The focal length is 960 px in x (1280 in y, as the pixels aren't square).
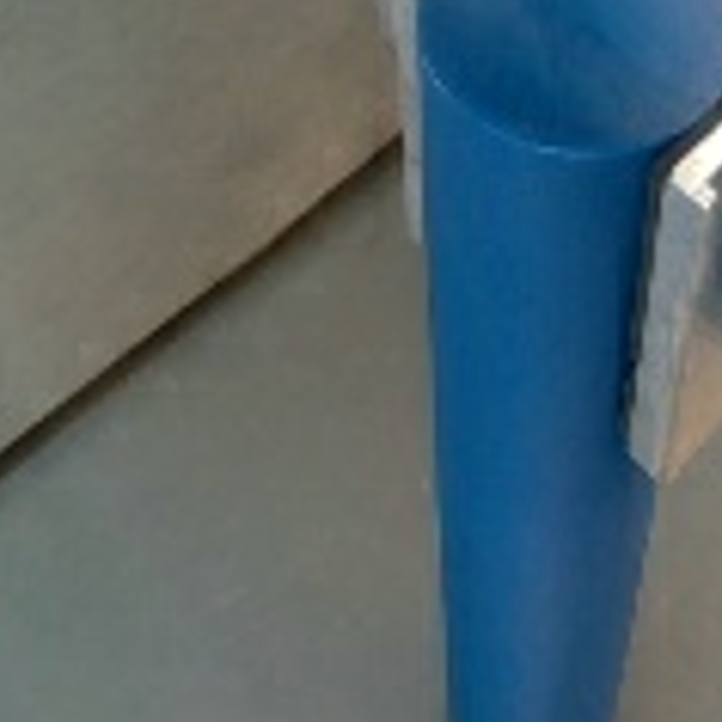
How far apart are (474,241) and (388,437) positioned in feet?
0.498

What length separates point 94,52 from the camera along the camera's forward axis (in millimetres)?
303

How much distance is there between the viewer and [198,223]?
1.034 ft

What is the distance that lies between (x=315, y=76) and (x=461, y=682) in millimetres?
182

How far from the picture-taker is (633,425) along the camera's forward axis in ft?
0.477

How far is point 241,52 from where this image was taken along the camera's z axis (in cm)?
32.3

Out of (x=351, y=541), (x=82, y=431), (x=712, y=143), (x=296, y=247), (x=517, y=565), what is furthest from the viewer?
(x=296, y=247)

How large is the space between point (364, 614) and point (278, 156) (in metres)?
0.127

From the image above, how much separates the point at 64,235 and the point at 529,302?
0.198 m

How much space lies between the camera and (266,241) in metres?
0.325

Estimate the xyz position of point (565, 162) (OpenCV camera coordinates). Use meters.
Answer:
(0.025, -0.018, 0.118)

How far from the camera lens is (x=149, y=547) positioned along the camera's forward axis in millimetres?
274

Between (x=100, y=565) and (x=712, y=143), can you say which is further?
(x=100, y=565)

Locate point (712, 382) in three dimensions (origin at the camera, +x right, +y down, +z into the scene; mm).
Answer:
(51, 2, 133)

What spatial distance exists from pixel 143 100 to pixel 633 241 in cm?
21.3

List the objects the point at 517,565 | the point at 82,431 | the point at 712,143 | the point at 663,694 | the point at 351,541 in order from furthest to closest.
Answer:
the point at 82,431 > the point at 351,541 > the point at 663,694 > the point at 517,565 > the point at 712,143

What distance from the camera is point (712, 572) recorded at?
0.811ft

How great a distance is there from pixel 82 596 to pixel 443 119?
0.580ft

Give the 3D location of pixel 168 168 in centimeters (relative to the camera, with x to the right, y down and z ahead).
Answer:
(-5.8, -4.4, 31.2)

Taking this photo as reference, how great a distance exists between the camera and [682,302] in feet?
0.394

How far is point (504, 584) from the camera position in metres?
0.172

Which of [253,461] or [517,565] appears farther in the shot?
[253,461]
